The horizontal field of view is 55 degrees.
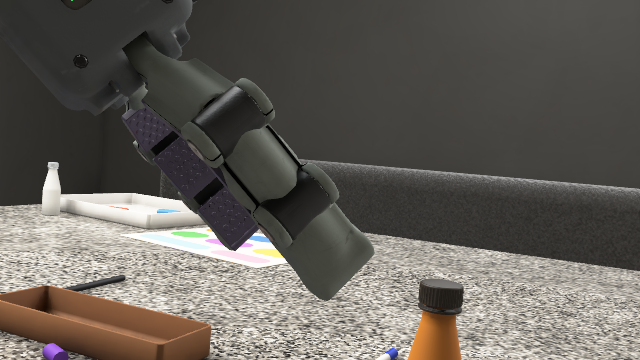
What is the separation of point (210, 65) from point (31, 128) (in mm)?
974

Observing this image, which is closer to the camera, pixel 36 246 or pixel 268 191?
pixel 268 191

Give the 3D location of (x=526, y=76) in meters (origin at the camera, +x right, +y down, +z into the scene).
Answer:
(0.855, -0.429, 2.537)

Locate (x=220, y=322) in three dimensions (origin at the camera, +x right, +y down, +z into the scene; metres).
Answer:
(-0.128, 0.184, 0.790)

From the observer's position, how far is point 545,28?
250.1 centimetres

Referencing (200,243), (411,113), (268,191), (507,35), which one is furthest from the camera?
(411,113)

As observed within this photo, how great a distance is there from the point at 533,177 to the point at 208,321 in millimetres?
2029

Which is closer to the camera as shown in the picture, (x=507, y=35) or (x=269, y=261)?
(x=269, y=261)

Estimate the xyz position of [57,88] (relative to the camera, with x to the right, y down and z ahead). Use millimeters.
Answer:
(-89, -31, 207)

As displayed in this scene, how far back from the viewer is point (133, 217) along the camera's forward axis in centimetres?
152.5

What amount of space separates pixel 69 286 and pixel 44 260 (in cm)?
19.8

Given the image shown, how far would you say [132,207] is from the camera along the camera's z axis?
1904 mm

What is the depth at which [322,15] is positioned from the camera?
2950 millimetres

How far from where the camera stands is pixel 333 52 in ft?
9.603

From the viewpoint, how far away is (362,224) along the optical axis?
259.2 centimetres

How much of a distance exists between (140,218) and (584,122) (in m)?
1.792

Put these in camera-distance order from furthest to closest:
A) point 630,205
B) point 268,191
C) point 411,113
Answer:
point 411,113 > point 630,205 > point 268,191

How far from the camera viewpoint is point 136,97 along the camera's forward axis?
0.844ft

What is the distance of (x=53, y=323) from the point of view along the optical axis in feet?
2.142

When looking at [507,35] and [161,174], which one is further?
[161,174]

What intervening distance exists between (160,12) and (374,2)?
2761 millimetres

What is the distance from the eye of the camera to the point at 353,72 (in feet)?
9.456

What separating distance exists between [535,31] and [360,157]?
93.0 cm
